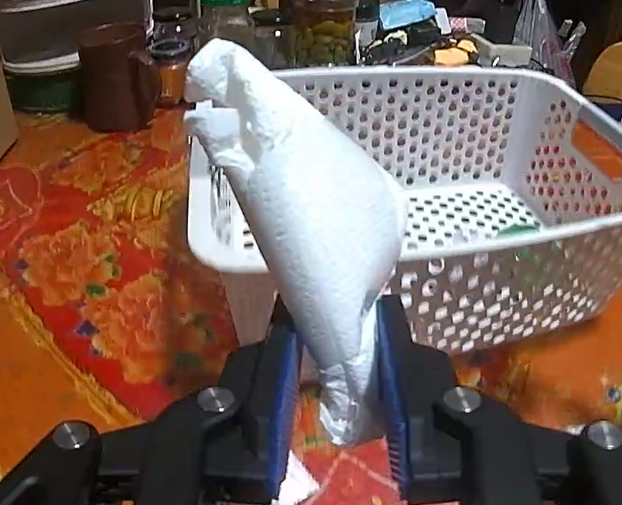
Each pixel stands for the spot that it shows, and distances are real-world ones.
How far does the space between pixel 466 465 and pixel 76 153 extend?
1.710ft

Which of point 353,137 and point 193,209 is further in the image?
point 353,137

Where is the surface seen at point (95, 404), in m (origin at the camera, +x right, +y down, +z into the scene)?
(-0.136, 0.100, 0.272)

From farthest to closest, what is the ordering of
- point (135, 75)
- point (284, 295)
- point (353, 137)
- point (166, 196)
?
point (135, 75) > point (166, 196) > point (353, 137) > point (284, 295)

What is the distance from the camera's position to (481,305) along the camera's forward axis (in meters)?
0.246

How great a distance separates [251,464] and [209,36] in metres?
0.511

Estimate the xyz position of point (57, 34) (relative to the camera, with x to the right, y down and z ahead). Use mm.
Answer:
(-327, -263, 498)

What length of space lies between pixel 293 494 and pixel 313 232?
188 mm

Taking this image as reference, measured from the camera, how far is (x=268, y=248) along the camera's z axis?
0.335 ft

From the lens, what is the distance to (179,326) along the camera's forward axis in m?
0.323

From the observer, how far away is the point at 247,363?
98 mm

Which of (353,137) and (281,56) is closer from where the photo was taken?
(353,137)

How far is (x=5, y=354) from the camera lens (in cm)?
28.8

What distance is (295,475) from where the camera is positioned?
23.9 cm

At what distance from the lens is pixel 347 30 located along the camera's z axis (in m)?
0.619

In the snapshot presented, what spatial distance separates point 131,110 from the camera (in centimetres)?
50.7

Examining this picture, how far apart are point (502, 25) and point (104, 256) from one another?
71.0 cm

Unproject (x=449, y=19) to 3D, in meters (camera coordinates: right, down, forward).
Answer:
(0.239, -0.397, 0.729)

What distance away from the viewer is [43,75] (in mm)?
522

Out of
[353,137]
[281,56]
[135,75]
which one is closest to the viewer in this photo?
[353,137]

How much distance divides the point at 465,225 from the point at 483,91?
11.8cm

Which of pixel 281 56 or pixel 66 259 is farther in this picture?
pixel 281 56

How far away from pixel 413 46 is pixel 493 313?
0.515 m
